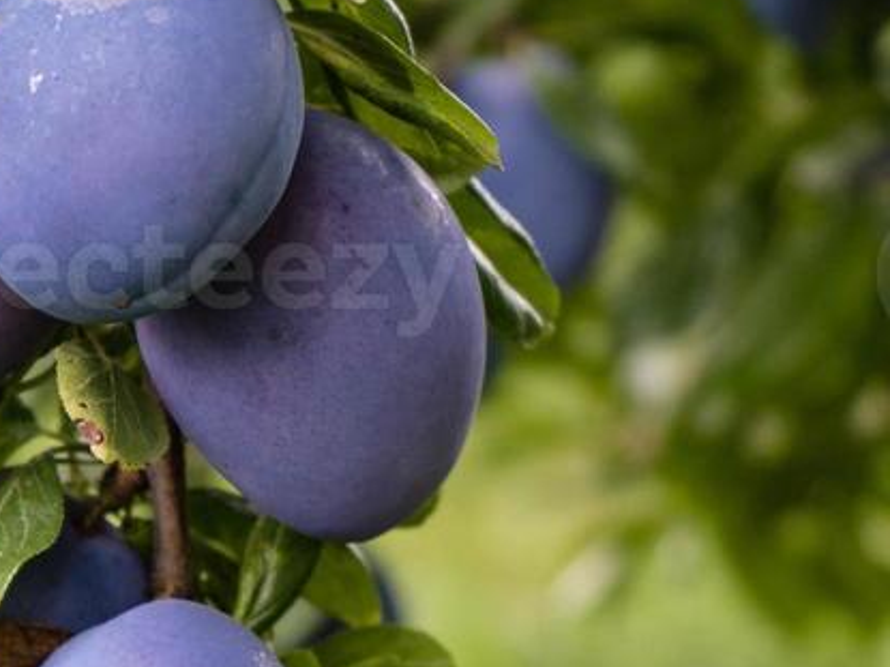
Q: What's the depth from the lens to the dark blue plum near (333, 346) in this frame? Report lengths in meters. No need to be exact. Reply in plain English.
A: The distance between the lens and the dark blue plum near (333, 346) is 0.41 meters.
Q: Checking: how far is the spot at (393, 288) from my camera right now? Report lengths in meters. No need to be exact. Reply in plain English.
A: The range from the camera to the spot at (393, 288) is 0.41 meters.
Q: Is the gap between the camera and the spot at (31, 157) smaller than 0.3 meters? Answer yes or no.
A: No.
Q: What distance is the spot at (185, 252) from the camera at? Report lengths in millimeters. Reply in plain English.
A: The spot at (185, 252) has a depth from the camera of 389 millimeters.
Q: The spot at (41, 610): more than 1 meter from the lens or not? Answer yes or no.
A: No.
